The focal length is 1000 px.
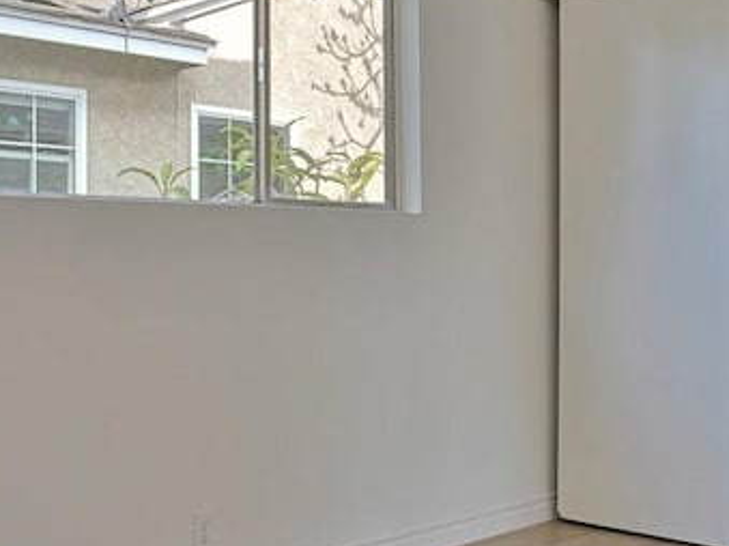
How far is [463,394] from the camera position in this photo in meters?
3.89

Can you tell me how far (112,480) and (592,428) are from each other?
2.12m

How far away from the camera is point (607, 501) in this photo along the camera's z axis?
4.08 metres

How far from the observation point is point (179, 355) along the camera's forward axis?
2.96 metres

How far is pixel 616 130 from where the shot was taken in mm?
4046

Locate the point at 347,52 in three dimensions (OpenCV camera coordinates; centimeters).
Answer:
(-6, -80, 365)

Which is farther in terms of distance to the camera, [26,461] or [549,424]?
[549,424]

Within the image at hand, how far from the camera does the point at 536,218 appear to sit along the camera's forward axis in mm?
4227

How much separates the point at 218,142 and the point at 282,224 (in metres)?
0.33

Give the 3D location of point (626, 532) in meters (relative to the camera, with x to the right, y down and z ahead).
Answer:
(1.05, 1.04, 4.01)

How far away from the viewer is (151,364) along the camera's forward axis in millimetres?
2892

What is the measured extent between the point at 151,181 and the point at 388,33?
1.23m

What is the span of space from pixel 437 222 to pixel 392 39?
71cm

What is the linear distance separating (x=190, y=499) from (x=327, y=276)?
0.88 meters

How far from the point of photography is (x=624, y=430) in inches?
159

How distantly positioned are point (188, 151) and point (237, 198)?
0.76ft

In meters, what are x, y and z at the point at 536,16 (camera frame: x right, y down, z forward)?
(0.72, -1.07, 4.23)

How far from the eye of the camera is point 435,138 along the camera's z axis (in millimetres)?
3788

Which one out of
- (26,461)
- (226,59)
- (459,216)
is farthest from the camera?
(459,216)

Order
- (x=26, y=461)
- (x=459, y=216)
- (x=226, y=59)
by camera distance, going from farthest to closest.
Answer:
1. (x=459, y=216)
2. (x=226, y=59)
3. (x=26, y=461)

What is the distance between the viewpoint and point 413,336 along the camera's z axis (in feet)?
12.1

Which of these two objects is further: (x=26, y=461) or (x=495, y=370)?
(x=495, y=370)

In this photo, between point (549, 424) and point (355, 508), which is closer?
point (355, 508)
